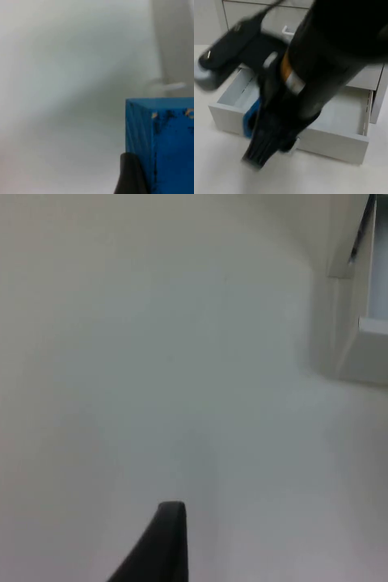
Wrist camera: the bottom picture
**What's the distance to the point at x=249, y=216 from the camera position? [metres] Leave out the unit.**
0.523

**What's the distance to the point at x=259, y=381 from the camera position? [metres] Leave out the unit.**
0.427

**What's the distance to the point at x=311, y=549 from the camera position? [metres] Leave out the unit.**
0.358

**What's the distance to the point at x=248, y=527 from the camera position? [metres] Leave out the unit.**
0.367

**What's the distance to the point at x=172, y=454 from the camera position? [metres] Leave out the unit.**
0.398

